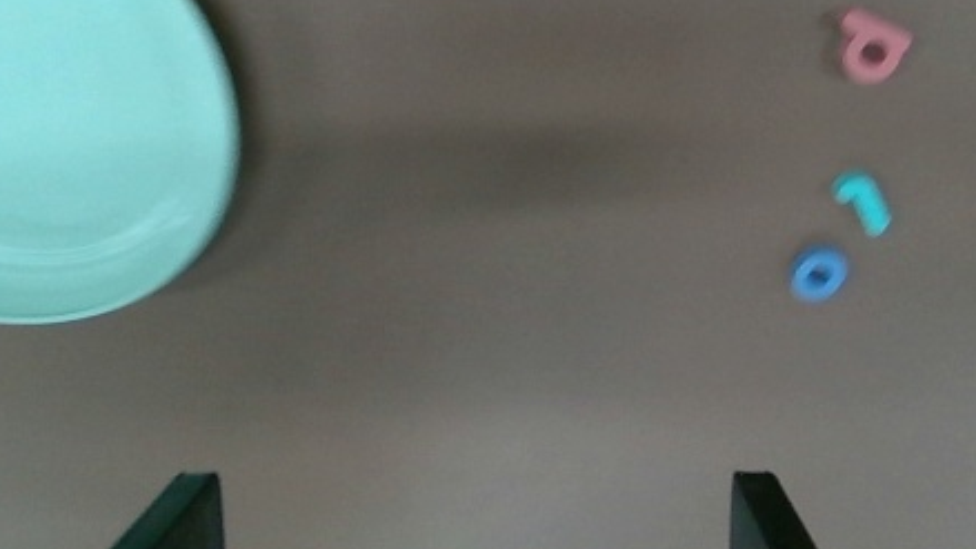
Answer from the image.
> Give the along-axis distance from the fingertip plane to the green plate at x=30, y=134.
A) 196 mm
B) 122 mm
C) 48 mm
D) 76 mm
A
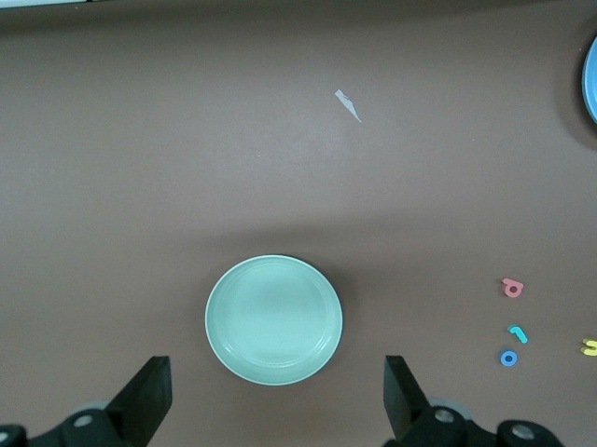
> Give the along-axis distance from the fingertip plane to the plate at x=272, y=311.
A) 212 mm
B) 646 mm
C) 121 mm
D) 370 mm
D
